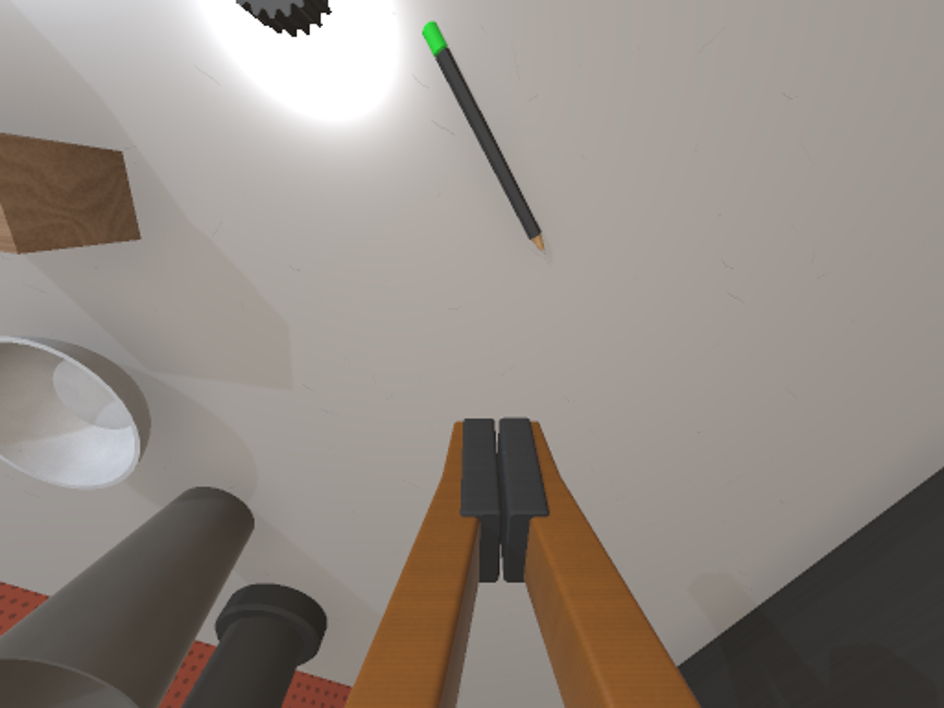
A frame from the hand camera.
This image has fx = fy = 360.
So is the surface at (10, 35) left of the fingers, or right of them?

left

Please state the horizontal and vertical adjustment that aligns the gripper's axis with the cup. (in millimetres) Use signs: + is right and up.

(-183, -134)

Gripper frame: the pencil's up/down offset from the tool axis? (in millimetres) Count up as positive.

+78

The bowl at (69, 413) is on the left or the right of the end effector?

left

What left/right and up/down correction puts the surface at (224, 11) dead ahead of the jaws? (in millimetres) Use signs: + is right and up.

(-115, +123)

